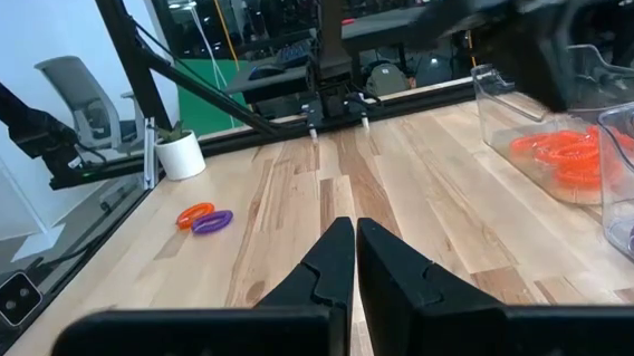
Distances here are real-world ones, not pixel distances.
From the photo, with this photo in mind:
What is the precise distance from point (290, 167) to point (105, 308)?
333 millimetres

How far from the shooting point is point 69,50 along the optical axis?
2778 mm

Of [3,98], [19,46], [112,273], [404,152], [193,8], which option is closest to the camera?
[112,273]

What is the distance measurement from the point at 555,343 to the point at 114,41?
76.5 centimetres

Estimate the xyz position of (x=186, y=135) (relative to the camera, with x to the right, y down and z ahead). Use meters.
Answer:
(-0.242, -0.079, 0.677)

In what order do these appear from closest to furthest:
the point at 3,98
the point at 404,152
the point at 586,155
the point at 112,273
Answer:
the point at 586,155
the point at 112,273
the point at 404,152
the point at 3,98

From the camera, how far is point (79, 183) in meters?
0.797

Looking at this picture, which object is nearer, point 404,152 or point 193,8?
point 404,152

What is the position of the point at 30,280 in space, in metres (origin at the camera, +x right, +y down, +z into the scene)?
(-0.319, 0.114, 0.408)

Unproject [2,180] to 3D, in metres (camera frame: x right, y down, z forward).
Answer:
(-2.086, 0.015, 2.417)

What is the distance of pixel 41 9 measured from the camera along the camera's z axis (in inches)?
103.19

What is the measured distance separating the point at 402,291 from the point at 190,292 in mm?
355

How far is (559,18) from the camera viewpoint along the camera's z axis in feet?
0.787

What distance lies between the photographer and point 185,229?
1.654 ft

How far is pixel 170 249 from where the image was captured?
1.525 feet

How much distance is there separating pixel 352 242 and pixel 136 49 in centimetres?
70.6

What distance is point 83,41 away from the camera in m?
2.879

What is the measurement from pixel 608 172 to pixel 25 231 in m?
3.282

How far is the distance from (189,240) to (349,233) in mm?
425

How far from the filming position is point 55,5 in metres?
2.701

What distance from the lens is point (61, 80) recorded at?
2.335m

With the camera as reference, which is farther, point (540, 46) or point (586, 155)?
point (586, 155)

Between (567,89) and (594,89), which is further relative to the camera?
(594,89)
